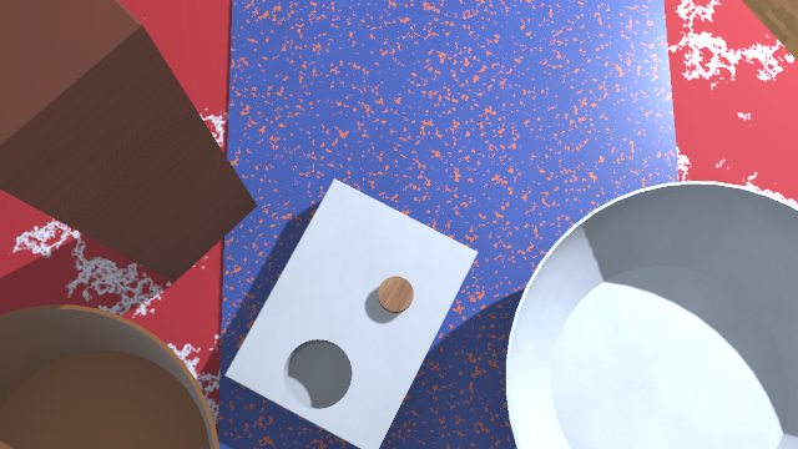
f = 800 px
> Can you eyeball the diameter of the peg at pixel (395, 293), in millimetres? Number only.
19
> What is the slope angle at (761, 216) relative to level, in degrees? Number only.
69
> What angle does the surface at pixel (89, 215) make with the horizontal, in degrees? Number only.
90
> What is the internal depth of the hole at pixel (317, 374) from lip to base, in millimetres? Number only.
23
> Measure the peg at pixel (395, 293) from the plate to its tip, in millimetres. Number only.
7
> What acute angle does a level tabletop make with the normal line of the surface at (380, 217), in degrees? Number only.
90
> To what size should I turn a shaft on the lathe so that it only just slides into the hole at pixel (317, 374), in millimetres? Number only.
36
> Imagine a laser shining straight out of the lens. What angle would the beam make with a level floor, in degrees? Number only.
78
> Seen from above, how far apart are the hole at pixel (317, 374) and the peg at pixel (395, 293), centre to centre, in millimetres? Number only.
58
